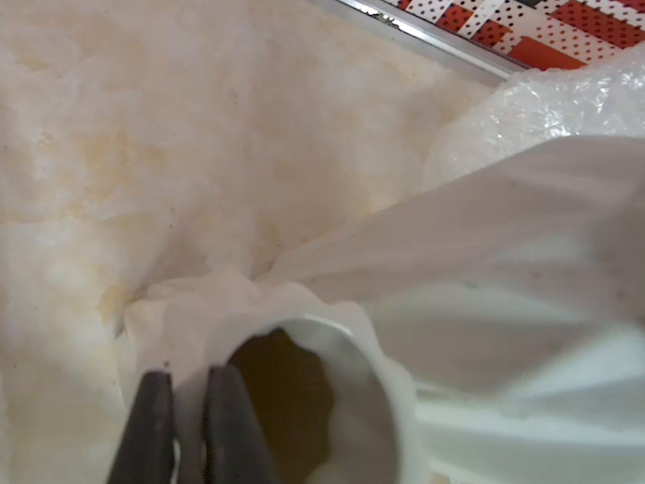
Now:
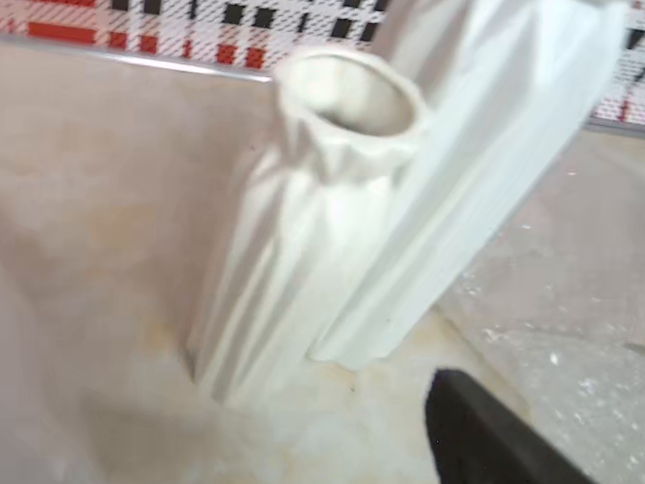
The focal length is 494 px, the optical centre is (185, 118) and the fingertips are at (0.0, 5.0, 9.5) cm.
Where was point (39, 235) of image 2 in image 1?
[31, 148]
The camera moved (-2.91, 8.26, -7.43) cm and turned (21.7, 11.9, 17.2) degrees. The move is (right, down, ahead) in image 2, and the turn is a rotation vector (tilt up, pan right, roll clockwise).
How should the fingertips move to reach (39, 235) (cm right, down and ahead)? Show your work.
Same point in image 1: (31, 148)
Lens distortion: small
Corrected for the turn = (31, 148) rotated by (-21.7, -11.9, -17.2) degrees = (-68, 437)
Parallax in y = 437 - 235 = 202 px
Pixels from centre = 437 - 118 = 319 px
Depth = (focal length × move down - pixels from centre × move ahead) / parallax = (494 × 8.26 - 319 × (-7.43)) / 202 = (4080.44 - (-2370.17)) / 202 = 6450.61 / 202 = 31.9 cm
Right of the camera ≈ -9.5 cm
Down from the camera ≈ 7.1 cm
From the fingertips = (right, down, depth) - fingertips = (-9.5, 7.1, 31.9) - (0.0, 5.0, 9.5) = (-9.5, 2.1, 22.4) cm
If I closed now, would that point be between the fingertips? no
